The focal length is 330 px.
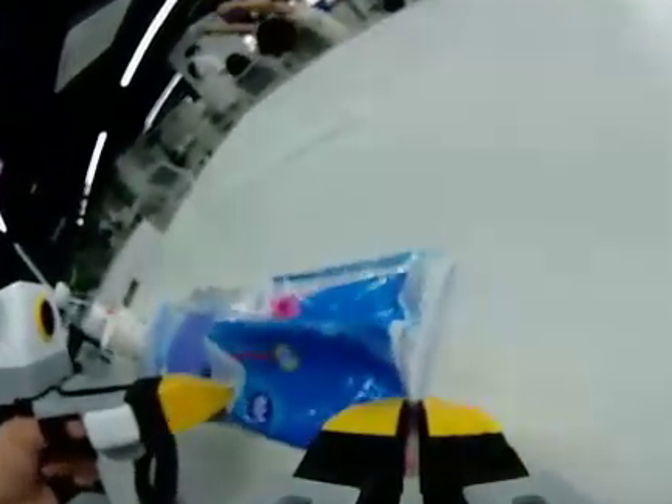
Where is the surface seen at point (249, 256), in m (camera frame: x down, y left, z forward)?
(0.005, 0.092, 0.337)

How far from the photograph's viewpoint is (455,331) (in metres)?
0.14

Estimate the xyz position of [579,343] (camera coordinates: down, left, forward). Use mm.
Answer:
(36, -90, 96)

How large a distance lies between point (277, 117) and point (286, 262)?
0.52 meters

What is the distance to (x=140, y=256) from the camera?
1979 mm

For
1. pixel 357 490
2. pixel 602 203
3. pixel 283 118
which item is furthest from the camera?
pixel 283 118

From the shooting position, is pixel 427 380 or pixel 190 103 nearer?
pixel 427 380

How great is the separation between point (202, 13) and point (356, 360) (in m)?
5.31

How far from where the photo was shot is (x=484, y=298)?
5.39 inches

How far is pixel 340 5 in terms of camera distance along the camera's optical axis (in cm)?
249.3

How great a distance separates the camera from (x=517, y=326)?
0.12 meters

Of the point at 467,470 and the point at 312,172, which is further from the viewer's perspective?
the point at 312,172

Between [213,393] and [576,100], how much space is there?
0.966 ft

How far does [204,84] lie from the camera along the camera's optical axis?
3.00 metres

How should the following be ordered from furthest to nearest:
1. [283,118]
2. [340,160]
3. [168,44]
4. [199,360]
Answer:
[168,44] → [283,118] → [340,160] → [199,360]

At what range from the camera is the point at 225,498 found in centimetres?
17.6

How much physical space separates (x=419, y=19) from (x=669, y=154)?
23.16 inches

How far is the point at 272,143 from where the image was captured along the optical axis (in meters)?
0.55

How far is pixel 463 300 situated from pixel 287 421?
11.6 centimetres

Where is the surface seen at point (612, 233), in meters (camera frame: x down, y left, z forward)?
(-0.009, -0.118, 0.106)

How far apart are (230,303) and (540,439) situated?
254 millimetres

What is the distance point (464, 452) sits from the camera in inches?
2.75
